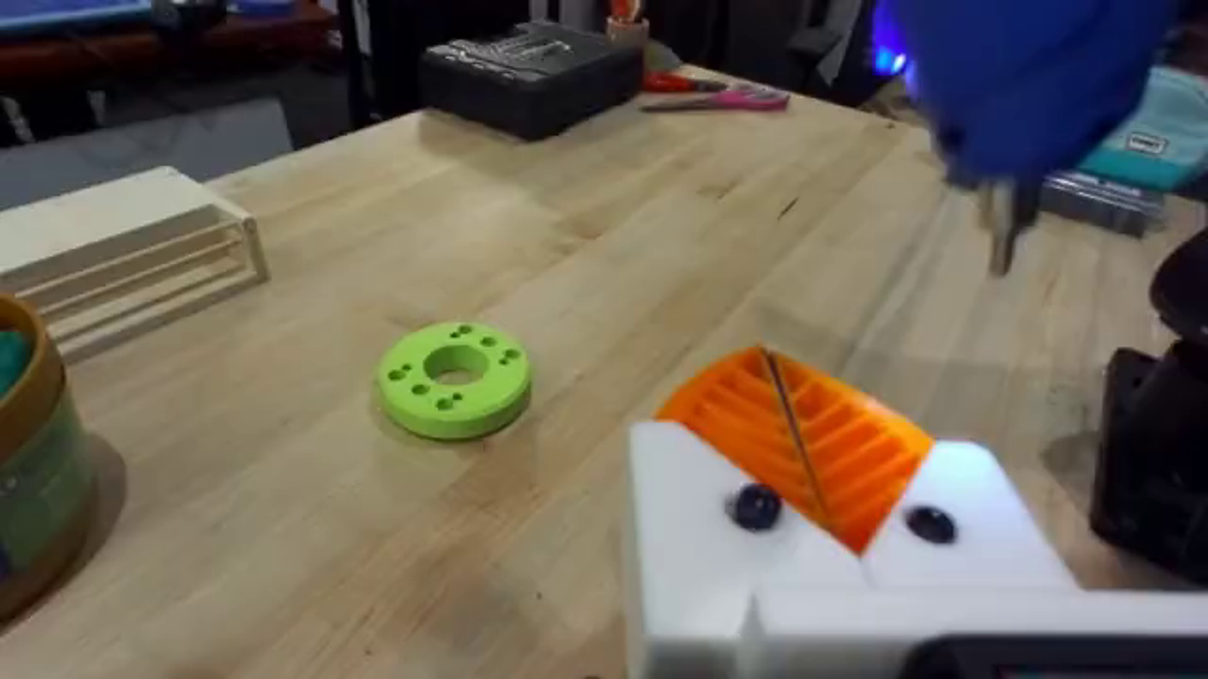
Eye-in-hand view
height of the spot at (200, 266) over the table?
1.8cm
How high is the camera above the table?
28.7cm
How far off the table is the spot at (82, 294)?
3.1cm
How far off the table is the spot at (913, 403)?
0.0cm
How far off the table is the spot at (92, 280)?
3.6cm
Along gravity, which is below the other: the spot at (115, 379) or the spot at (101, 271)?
The spot at (115, 379)
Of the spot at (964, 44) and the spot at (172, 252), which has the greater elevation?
The spot at (964, 44)
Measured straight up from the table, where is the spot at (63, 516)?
3.4cm
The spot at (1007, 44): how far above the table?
26.0cm
